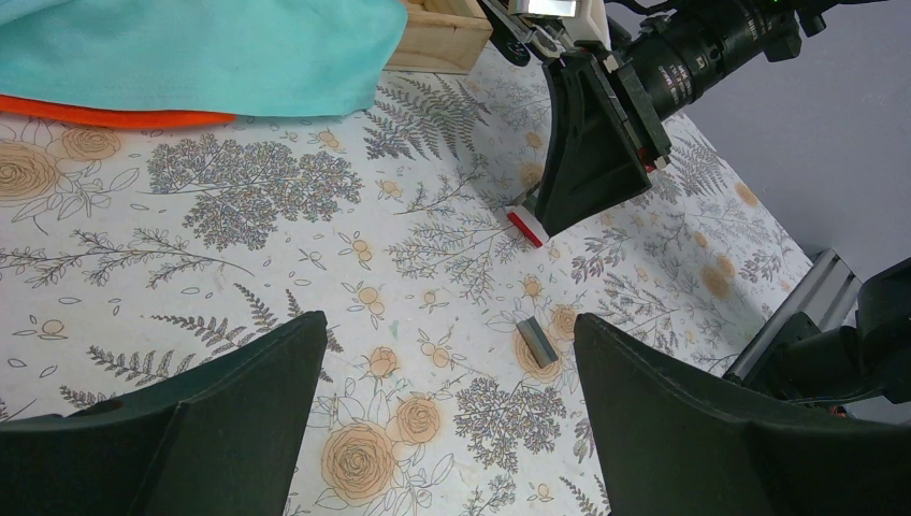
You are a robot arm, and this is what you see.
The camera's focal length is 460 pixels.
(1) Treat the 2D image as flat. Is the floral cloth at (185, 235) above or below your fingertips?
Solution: above
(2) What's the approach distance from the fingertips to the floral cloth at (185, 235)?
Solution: 3.9 inches
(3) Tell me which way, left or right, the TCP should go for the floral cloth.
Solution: left
